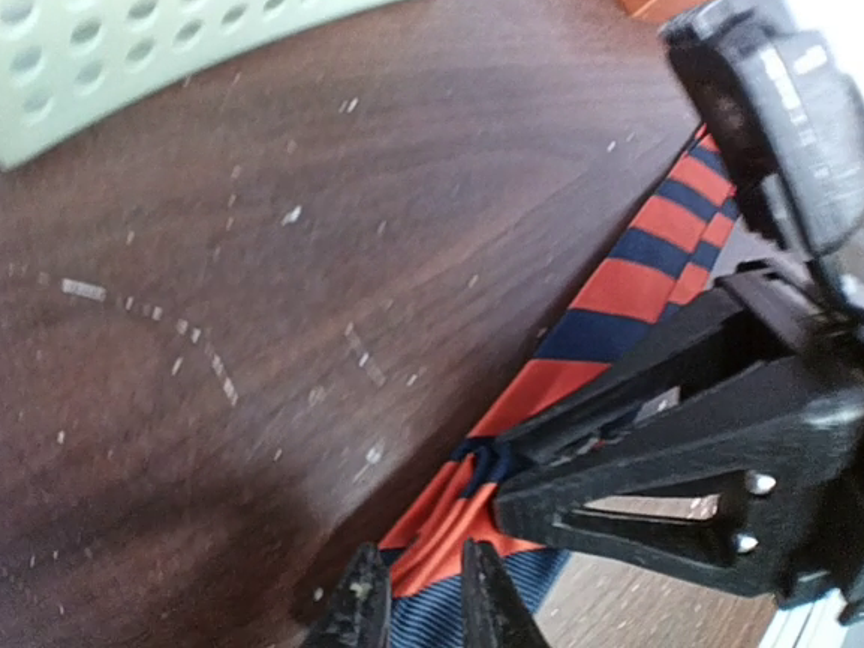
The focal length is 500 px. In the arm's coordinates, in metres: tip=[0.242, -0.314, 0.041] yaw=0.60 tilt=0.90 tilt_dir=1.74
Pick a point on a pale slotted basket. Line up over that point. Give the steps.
Pale slotted basket: pixel (59, 26)
Going straight down, the gripper lands at: (368, 542)
Offset right in the image ~ -0.092 m
Offset up in the image ~ 0.094 m
Image right, in the arm's axes = (cos(yaw), sin(yaw)) = (cos(0.60), sin(0.60)) = (0.825, 0.565)
Image up, in the arm's axes = (-sin(yaw), cos(yaw)) = (-0.565, 0.825)
Move = offset right * image right + offset up * image up = -0.092 * (0.825, 0.565) + 0.094 * (-0.565, 0.825) = (-0.129, 0.026) m
Goal = tip + move = (0.242, -0.314) + (-0.129, 0.026) = (0.113, -0.288) m
Distance to move = sqrt((-0.129)**2 + 0.026**2) = 0.132 m
Lined up to begin with (within 0.02 m)? 0.132 >= 0.02, so no
